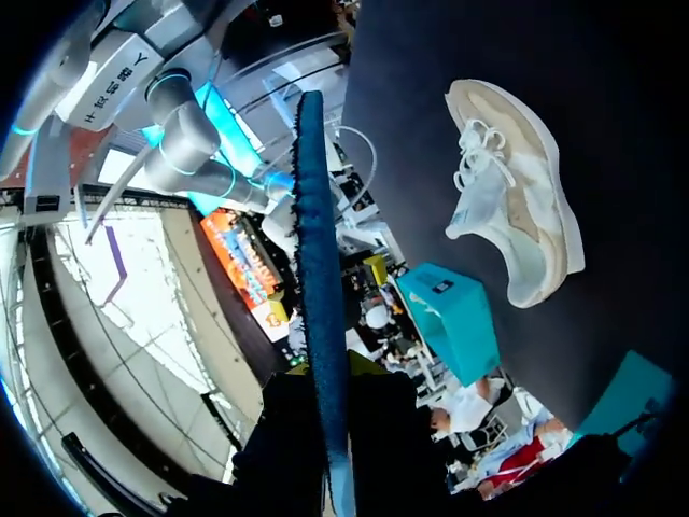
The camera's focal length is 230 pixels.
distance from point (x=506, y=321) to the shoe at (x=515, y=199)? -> 41 centimetres
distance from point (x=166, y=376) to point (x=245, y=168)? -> 455 centimetres
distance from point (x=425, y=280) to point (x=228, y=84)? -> 222 centimetres
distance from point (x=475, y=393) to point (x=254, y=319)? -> 652 centimetres
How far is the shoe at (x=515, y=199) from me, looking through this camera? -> 16 centimetres
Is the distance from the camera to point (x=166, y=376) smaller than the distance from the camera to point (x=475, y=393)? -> no
